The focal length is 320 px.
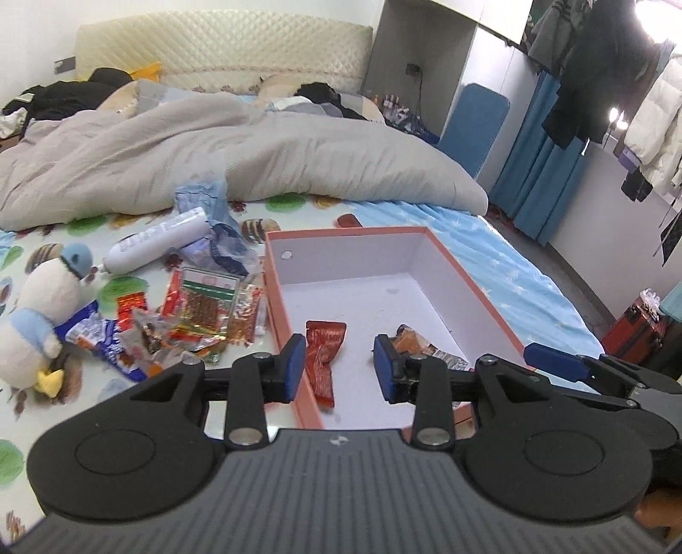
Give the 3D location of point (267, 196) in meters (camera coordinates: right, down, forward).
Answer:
(-0.181, -0.177, 0.762)

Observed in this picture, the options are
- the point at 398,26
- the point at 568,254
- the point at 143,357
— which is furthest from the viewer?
the point at 568,254

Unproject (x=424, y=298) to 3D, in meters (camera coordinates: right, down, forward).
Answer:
(0.163, 0.059, 0.610)

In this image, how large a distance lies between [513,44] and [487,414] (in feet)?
7.410

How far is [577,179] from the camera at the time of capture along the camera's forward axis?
1.684 metres

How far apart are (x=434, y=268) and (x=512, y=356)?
0.756 ft

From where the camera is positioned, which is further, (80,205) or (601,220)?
(601,220)

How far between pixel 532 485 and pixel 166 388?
0.096 meters

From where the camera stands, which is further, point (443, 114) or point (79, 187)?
point (443, 114)

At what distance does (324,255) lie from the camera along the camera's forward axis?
554 millimetres

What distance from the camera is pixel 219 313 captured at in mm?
460

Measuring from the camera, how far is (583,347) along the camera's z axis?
58.1cm

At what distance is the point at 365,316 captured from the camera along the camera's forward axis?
1.798 feet

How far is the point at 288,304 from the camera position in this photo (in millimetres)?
537

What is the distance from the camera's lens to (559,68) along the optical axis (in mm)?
972

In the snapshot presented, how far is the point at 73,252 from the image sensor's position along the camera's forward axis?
14.61 inches

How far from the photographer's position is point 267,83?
1545mm

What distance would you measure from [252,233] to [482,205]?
0.704m

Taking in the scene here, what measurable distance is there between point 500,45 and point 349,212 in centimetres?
168.1

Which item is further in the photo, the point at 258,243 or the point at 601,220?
the point at 601,220

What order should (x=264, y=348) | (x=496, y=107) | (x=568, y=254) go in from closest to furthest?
(x=264, y=348) → (x=496, y=107) → (x=568, y=254)

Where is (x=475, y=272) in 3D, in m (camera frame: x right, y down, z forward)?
(0.316, 0.010, 0.707)

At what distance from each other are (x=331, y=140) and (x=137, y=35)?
4.788ft
